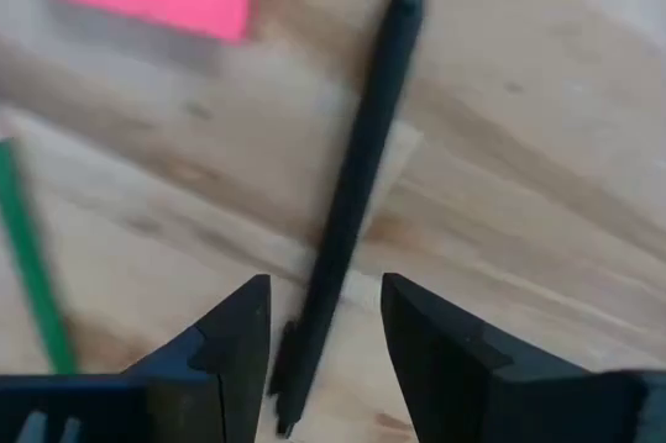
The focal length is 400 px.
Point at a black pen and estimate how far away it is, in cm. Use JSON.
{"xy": [354, 184], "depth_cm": 11.0}
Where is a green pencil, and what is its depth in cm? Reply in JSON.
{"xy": [24, 246], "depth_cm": 12.1}
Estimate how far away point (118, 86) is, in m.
0.106
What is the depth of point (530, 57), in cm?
10.0
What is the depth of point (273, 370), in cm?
13.5
